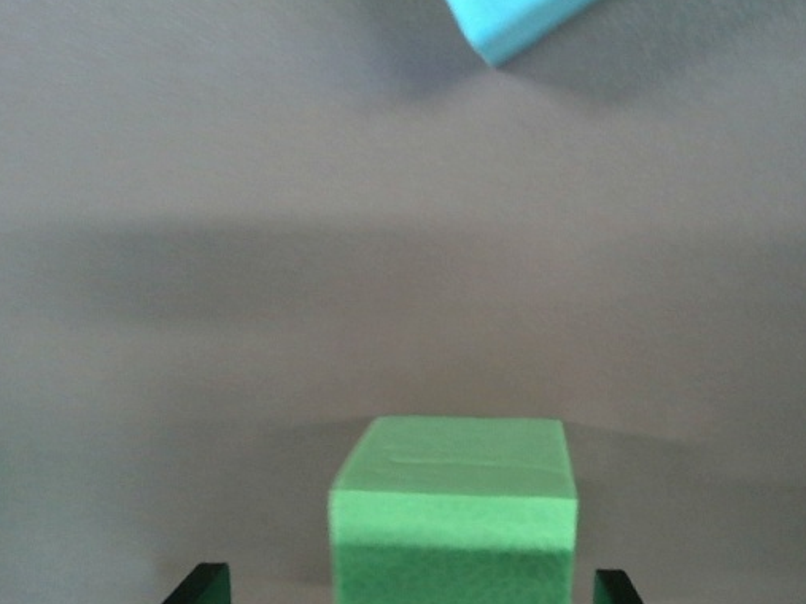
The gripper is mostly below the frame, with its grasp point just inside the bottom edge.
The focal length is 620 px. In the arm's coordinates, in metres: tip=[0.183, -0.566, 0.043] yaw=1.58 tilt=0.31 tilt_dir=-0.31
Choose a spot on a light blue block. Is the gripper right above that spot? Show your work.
Light blue block: pixel (504, 13)
Going straight down, the gripper lands at: (413, 598)
Error right in the image ≈ 0.022 m
Error up in the image ≈ 0.135 m
Image right, in the arm's axes = (cos(yaw), sin(yaw)) = (cos(1.58), sin(1.58)) = (-0.009, 1.000)
Image up, in the arm's axes = (-sin(yaw), cos(yaw)) = (-1.000, -0.009)
Move = error right × image right + error up × image up = 0.022 × (-0.009, 1.000) + 0.135 × (-1.000, -0.009) = (-0.135, 0.021) m
New position = tip + move = (0.183, -0.566) + (-0.135, 0.021) = (0.048, -0.545) m
Distance to move = √((-0.135)² + 0.021²) = 0.137 m
Lined up (within 0.02 m)? 0.137 ≥ 0.02, so no
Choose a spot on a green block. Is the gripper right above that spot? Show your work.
Green block: pixel (455, 509)
Going straight down, the gripper lands at: (413, 598)
Error right in the image ≈ 0.013 m
Error up in the image ≈ 0.041 m
Image right, in the arm's axes = (cos(yaw), sin(yaw)) = (cos(1.58), sin(1.58)) = (-0.009, 1.000)
Image up, in the arm's axes = (-sin(yaw), cos(yaw)) = (-1.000, -0.009)
Move = error right × image right + error up × image up = 0.013 × (-0.009, 1.000) + 0.041 × (-1.000, -0.009) = (-0.041, 0.013) m
New position = tip + move = (0.183, -0.566) + (-0.041, 0.013) = (0.142, -0.553) m
Distance to move = √((-0.041)² + 0.013²) = 0.043 m
Lined up (within 0.02 m)? 0.043 ≥ 0.02, so no
